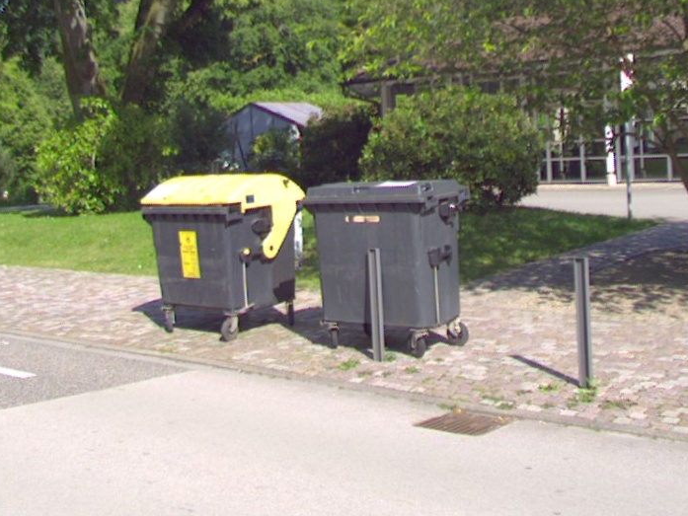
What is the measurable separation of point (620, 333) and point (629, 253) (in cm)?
456

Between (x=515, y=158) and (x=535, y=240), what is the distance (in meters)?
1.65

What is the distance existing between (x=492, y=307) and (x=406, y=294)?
2.29 metres

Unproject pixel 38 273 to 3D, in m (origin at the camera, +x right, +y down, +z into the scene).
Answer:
(-4.58, 0.22, 14.69)

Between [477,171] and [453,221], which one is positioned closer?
[453,221]

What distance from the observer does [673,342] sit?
7755mm

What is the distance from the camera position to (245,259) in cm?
893

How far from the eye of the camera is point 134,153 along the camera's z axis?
67.0ft

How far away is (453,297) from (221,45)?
2143 cm

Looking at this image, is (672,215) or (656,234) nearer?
(656,234)

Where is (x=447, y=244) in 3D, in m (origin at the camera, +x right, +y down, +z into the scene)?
(0.83, -0.11, 7.92)

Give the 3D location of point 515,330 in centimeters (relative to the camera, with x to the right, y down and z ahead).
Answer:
(147, 59, 858)

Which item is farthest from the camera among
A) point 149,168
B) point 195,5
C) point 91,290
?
point 195,5

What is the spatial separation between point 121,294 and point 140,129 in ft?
29.0

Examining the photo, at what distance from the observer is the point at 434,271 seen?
25.1ft

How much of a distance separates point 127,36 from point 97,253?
804cm

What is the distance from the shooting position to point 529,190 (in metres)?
16.0

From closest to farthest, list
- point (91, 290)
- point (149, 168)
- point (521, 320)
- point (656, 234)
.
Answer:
1. point (521, 320)
2. point (91, 290)
3. point (656, 234)
4. point (149, 168)

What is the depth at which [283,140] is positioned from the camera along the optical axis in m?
36.4

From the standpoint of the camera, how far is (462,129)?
15.2 metres

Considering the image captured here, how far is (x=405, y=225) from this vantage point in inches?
301

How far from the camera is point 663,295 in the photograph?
9.76m

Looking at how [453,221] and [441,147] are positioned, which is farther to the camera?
[441,147]
